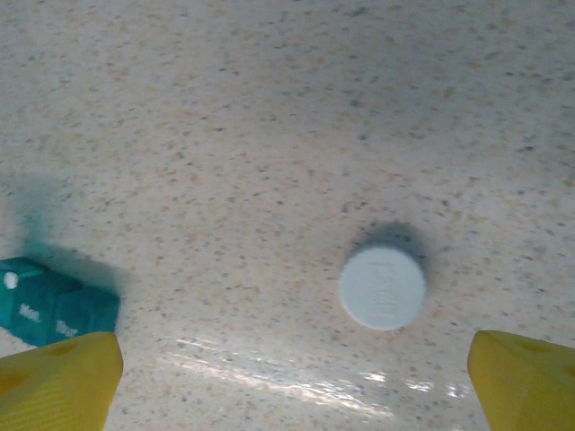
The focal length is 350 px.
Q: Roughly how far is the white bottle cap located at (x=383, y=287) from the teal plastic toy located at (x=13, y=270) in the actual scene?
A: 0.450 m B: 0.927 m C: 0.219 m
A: C
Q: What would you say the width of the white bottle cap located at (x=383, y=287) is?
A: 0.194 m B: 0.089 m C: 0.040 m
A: C
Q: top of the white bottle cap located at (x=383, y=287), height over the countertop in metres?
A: 0.015 m.
